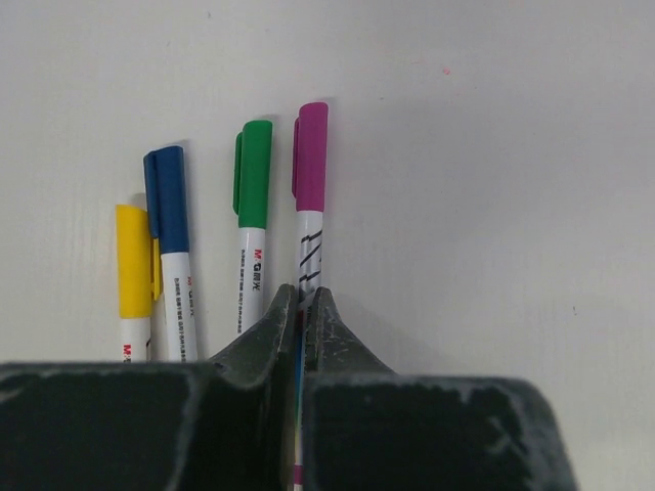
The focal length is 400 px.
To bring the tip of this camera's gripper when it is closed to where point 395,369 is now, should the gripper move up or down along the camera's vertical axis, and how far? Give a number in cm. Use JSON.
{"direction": "down", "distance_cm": 2.9}

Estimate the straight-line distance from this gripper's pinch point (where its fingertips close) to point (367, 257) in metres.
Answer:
0.024

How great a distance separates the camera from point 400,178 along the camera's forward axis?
0.165m

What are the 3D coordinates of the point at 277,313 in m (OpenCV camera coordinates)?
(-0.014, 0.019, 0.115)

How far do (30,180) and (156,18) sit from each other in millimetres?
84

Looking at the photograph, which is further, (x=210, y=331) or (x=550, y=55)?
(x=550, y=55)

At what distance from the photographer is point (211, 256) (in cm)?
15.6

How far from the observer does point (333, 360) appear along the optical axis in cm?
8.3

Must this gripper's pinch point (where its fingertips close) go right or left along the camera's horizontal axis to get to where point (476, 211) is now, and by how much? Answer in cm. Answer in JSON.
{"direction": "right", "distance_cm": 6.1}

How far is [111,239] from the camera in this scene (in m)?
0.156

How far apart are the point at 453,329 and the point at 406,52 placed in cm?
11.8

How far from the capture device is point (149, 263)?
0.150 meters

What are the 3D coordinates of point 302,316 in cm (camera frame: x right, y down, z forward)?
(-0.7, 1.9, 11.3)

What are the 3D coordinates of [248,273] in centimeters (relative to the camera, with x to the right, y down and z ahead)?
(-2.9, 1.0, 15.1)

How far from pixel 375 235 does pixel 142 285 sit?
91mm

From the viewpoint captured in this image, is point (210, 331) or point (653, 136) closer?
point (210, 331)

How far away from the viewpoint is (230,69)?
16.6cm

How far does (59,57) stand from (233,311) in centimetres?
12.6

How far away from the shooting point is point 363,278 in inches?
6.29

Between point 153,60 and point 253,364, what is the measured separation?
144mm

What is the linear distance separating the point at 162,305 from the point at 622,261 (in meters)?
0.188

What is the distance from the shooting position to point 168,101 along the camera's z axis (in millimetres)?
163

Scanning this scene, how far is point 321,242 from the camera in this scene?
16.0 cm

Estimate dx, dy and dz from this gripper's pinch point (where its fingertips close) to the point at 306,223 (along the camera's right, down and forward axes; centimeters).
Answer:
(-0.9, -2.8, 0.0)
